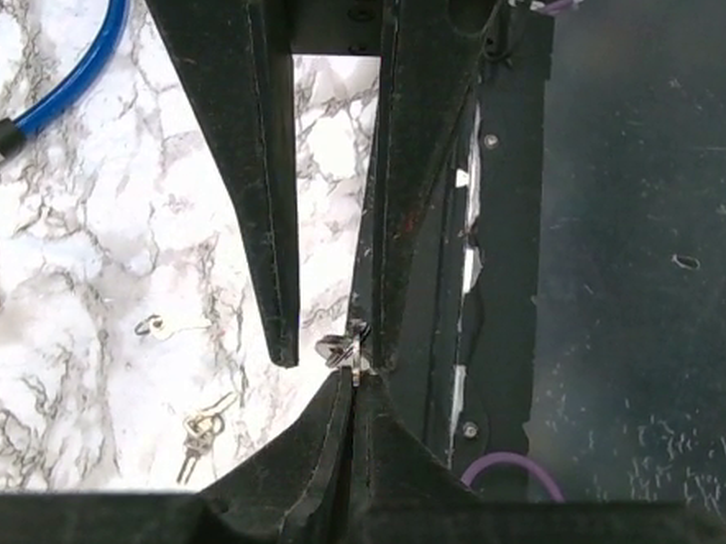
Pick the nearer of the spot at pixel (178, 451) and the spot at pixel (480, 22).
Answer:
The spot at pixel (480, 22).
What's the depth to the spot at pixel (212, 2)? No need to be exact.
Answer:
10 cm.
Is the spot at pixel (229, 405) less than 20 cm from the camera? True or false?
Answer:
False.
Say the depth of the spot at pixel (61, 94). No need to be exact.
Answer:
49 cm.
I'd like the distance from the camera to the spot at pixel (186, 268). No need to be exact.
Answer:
48 cm.
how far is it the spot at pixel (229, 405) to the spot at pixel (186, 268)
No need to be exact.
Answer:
11 cm.
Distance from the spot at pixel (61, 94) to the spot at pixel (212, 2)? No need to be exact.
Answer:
45 cm.
